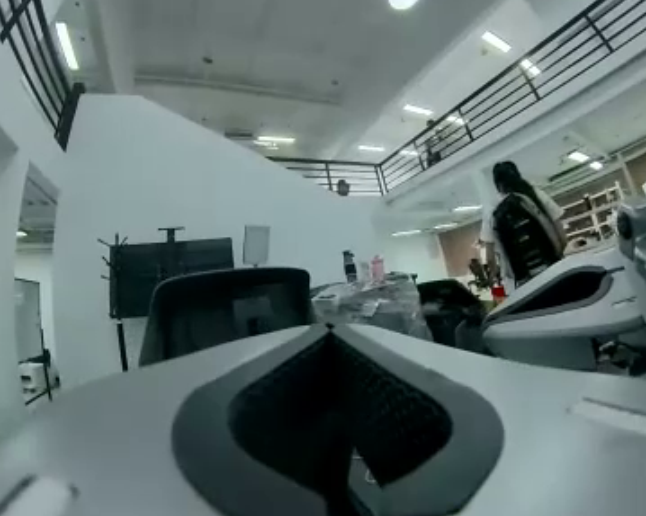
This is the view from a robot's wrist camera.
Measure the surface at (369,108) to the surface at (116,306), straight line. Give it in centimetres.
742.0 cm
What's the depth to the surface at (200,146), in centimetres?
284.9 cm
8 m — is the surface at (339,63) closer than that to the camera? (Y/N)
Y
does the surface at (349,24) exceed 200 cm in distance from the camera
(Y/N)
Y
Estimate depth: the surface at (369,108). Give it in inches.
270.2 in
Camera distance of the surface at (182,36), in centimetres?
385.0 cm
